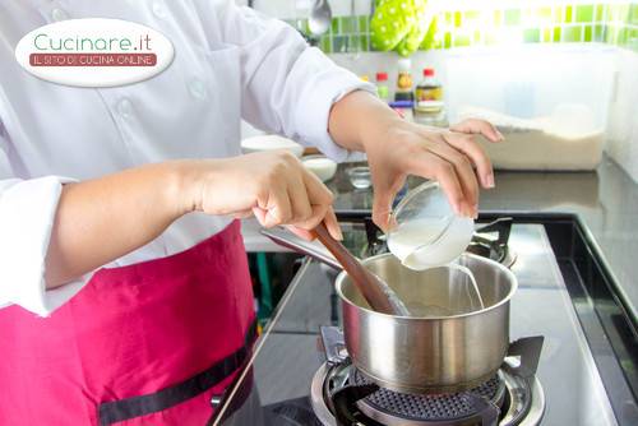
Query: How wide is the clear glass bowl located at (428,228), so I know how far to open the claw?
[1] 0.7 inches
[2] 0.3 inches
[3] 1.5 inches
[4] 3.3 inches
Result: 4
Query: How far from the camera would you say the stainless steel saucepan located at (431,322) is?
[1] 67.4 inches
[2] 14.1 inches
[3] 30.8 inches
Result: 3
